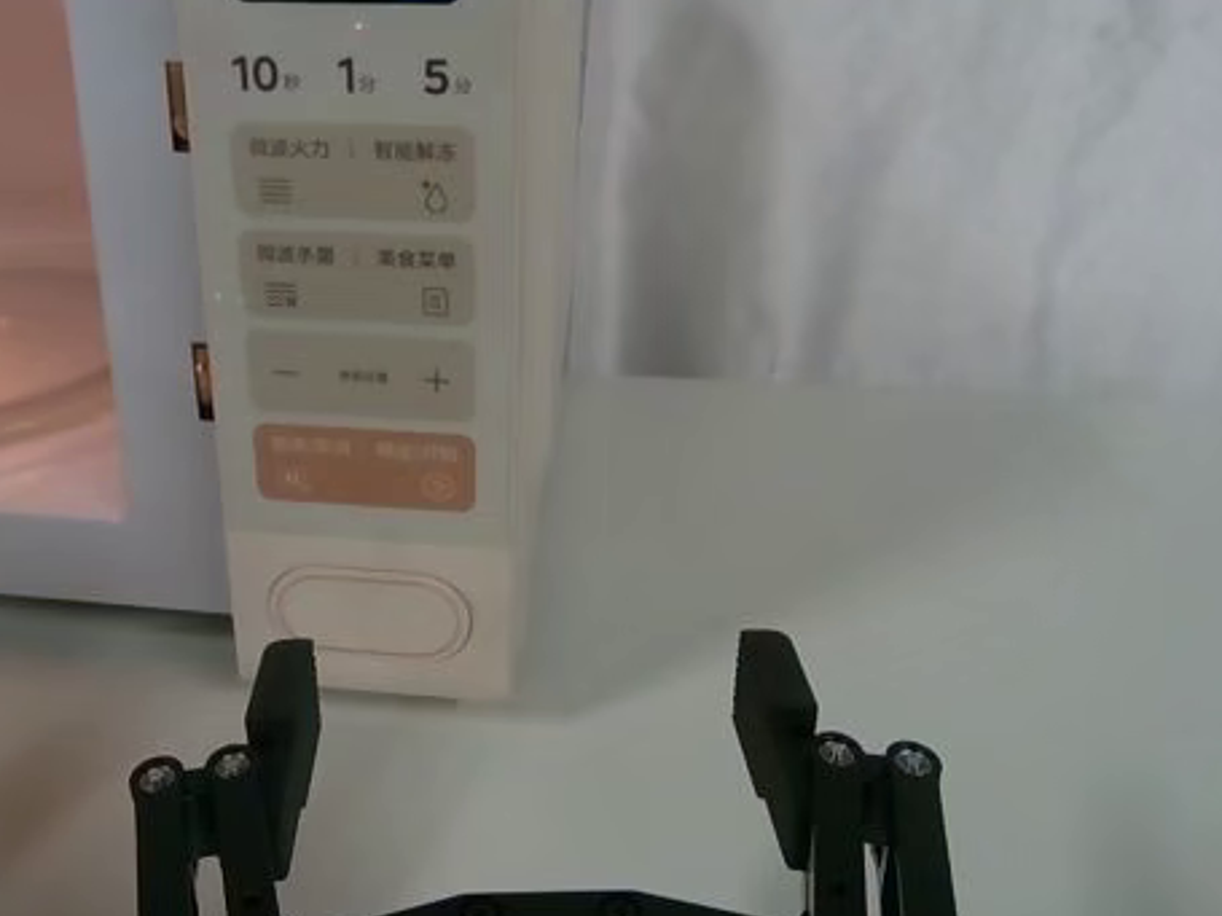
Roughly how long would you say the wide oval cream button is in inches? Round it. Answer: It's 2 inches long.
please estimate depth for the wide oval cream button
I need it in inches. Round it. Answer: Depth: 12 inches.
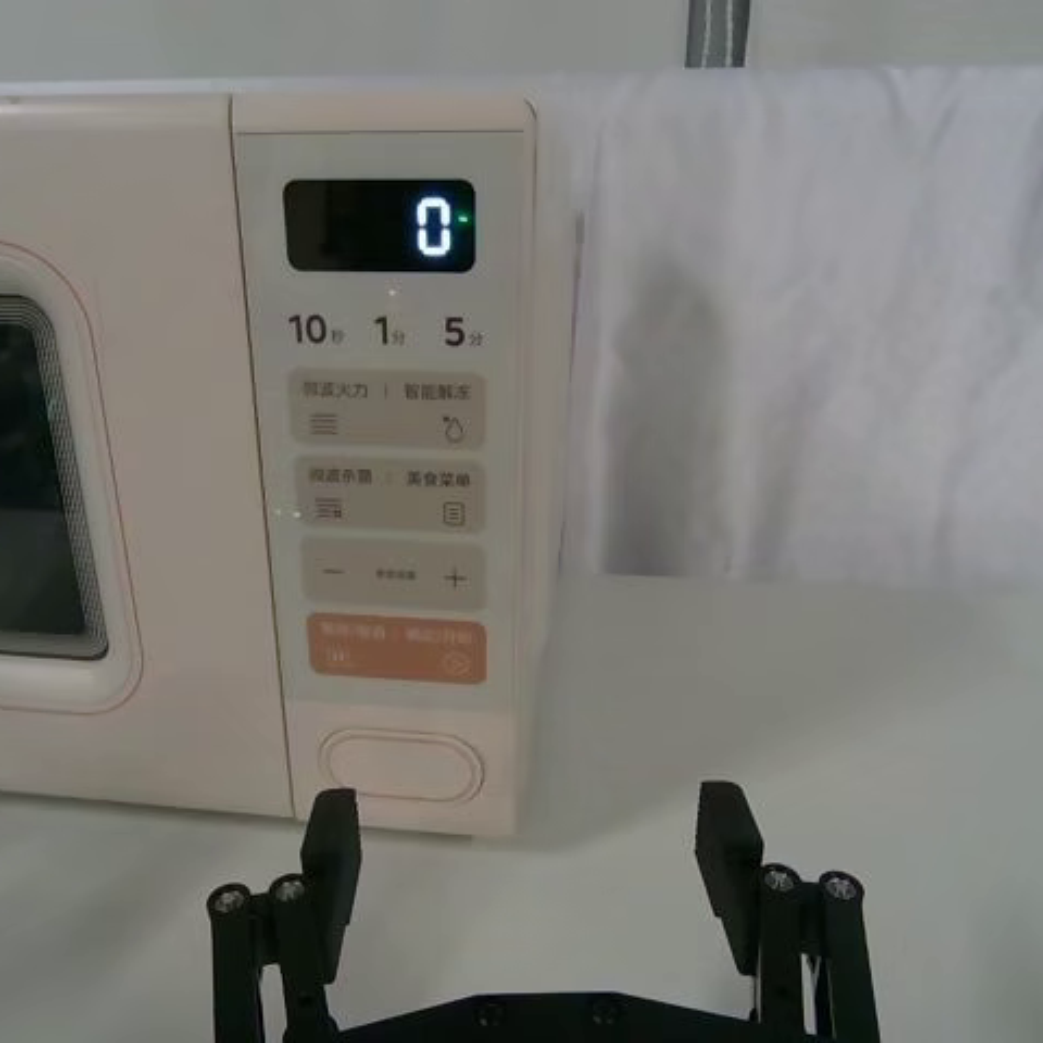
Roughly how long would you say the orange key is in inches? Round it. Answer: It's 2 inches long.
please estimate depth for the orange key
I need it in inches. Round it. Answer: Depth: 11 inches.
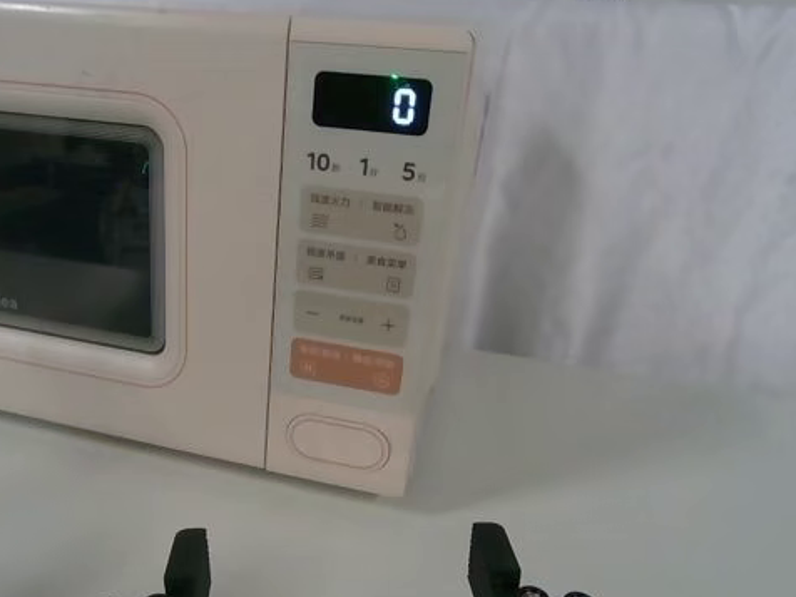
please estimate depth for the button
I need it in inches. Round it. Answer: Depth: 14 inches.
